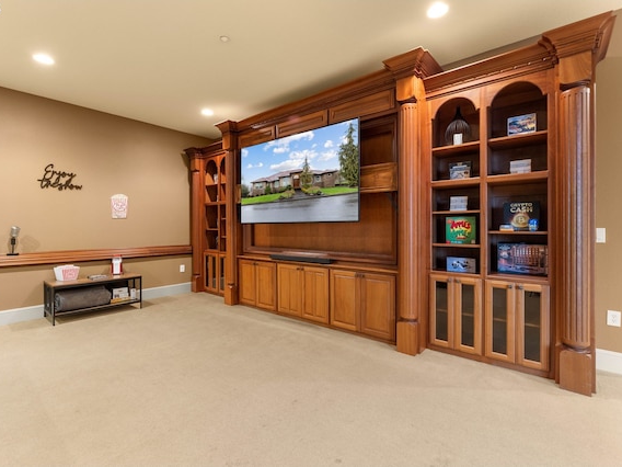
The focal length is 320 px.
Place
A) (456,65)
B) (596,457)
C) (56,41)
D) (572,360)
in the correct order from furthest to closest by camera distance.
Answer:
(456,65) → (56,41) → (572,360) → (596,457)

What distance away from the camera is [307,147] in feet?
12.5

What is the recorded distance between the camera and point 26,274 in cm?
393

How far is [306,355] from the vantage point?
2.91m

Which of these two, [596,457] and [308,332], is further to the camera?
[308,332]

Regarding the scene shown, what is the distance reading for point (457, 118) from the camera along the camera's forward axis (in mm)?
3096

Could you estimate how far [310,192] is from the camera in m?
3.78

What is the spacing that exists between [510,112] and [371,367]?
2.60 meters

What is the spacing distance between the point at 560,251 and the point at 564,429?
1208 millimetres

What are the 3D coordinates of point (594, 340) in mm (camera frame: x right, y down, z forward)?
(2017, 761, 2319)

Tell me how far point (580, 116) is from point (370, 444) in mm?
2608

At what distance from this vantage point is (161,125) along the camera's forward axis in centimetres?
524

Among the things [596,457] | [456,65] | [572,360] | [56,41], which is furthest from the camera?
[456,65]

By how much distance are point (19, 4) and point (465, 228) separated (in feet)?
13.4

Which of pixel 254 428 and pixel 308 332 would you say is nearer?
pixel 254 428

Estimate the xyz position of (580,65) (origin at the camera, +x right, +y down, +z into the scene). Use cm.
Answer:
(192, -120, 231)

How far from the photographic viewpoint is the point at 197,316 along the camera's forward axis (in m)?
4.13

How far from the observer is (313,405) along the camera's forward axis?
6.91 feet

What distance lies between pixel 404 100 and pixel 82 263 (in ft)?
15.4

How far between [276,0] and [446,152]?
1983 mm

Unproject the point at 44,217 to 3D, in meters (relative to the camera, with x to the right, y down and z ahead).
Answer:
(-3.55, -0.21, 4.08)

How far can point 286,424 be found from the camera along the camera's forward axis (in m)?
1.89

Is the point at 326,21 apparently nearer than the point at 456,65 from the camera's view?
Yes
